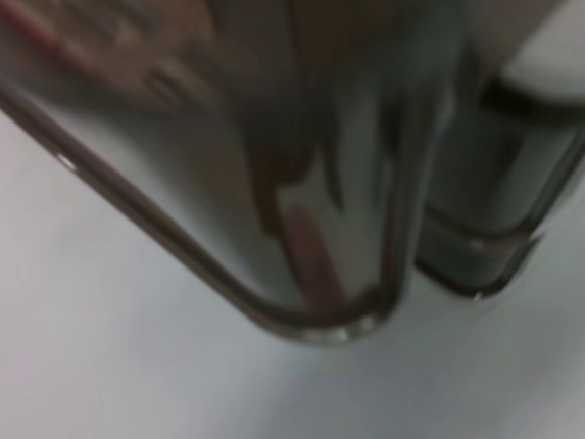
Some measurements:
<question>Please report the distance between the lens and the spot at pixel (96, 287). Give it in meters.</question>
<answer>It's roughly 0.316 m from the lens.</answer>
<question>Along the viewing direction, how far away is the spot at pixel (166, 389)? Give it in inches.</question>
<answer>The camera is 11.9 in from the spot at pixel (166, 389).</answer>
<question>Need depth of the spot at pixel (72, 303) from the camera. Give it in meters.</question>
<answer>Its depth is about 0.315 m.</answer>
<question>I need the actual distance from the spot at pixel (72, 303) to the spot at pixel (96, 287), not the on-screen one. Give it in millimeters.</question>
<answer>Looks like 14 mm.</answer>
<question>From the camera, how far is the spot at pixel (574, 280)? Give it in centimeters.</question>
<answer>The depth is 29.5 cm.</answer>
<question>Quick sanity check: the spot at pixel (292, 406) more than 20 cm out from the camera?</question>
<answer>yes</answer>
